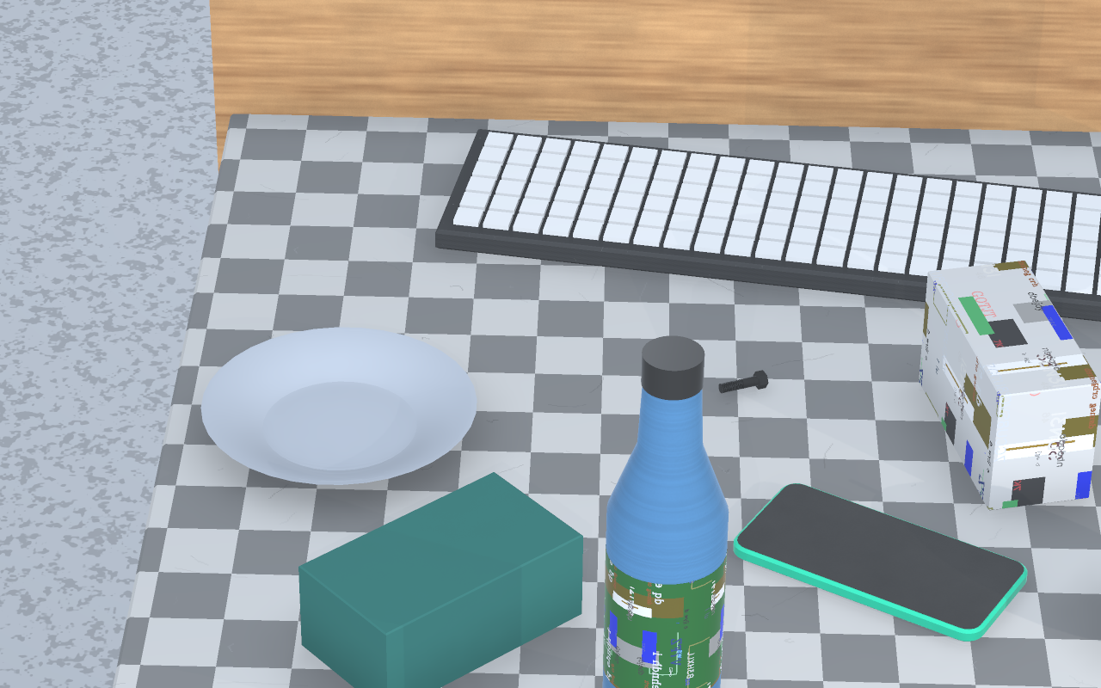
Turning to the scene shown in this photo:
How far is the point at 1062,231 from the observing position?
6.984 ft

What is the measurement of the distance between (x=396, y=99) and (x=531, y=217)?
6.95 inches

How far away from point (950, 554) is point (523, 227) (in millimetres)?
397

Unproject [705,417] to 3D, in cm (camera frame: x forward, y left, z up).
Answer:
(198.8, -9.0, -4.3)

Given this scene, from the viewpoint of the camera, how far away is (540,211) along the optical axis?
2.14 m

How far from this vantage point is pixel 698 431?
1647 millimetres

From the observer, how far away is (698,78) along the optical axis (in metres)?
2.25

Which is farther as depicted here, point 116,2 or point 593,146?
point 116,2

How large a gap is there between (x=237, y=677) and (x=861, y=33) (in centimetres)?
68.5

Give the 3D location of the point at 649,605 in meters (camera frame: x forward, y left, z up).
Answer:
(1.679, -0.049, -0.128)

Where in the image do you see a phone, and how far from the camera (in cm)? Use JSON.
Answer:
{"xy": [881, 562], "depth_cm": 186.2}

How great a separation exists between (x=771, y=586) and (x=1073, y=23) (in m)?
0.54

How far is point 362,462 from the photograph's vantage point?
194.1 centimetres

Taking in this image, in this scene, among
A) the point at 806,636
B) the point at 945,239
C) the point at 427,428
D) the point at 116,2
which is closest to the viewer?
the point at 806,636

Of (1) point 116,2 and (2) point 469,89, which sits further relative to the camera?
(1) point 116,2

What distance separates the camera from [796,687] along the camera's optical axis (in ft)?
5.86

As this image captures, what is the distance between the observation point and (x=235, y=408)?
1.97m

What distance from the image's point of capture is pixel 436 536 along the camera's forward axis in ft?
5.91

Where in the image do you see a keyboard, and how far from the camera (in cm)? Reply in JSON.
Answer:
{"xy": [765, 219], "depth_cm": 213.7}
